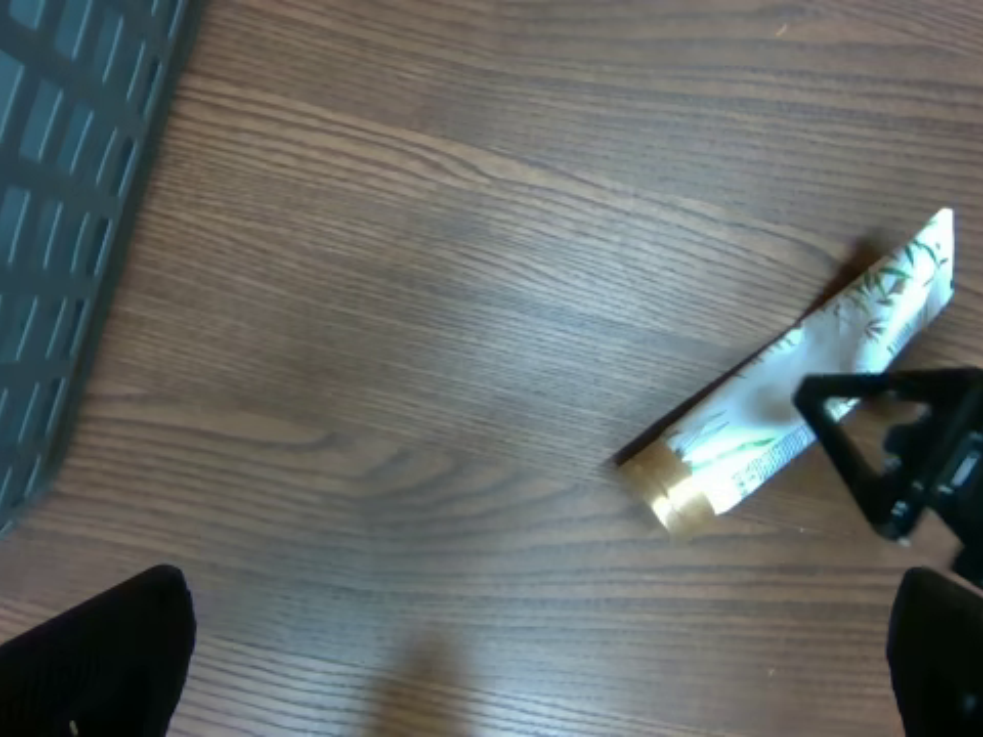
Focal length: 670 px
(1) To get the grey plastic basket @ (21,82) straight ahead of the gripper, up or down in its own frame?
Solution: The gripper should go up.
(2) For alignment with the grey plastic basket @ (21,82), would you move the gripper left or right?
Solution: The grey plastic basket @ (21,82)? left.
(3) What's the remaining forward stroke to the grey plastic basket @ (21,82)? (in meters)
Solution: 0.147 m more.
